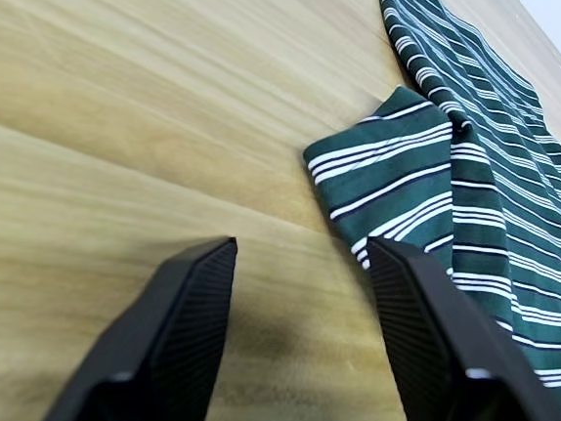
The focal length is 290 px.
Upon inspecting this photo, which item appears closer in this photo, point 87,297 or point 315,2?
point 87,297

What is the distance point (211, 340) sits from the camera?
7.5cm

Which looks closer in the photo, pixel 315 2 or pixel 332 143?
pixel 332 143

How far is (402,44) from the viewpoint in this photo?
22.7cm

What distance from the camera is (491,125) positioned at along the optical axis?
0.268 metres

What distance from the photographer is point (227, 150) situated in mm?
117

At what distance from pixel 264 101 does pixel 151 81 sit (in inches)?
1.88

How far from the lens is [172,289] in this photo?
62 millimetres

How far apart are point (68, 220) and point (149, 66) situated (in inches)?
2.52

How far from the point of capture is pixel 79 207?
8.4 cm

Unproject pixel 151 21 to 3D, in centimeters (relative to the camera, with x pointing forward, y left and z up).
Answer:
(12.2, 5.1, 7.4)

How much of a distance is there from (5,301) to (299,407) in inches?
3.51

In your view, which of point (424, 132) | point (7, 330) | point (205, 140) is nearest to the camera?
point (7, 330)

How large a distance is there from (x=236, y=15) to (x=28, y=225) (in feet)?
0.439

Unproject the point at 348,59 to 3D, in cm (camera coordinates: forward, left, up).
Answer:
(19.3, -4.2, 9.4)

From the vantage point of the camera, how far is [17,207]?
77 millimetres

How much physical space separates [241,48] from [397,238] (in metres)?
0.115

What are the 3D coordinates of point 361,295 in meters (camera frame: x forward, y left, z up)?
(0.127, -0.035, -0.037)

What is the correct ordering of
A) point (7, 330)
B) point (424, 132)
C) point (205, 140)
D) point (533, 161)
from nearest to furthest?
point (7, 330) < point (205, 140) < point (424, 132) < point (533, 161)

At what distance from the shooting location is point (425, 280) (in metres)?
0.064

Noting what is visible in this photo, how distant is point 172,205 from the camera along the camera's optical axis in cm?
9.9

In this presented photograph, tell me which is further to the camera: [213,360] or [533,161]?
[533,161]

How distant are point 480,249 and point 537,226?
0.439ft
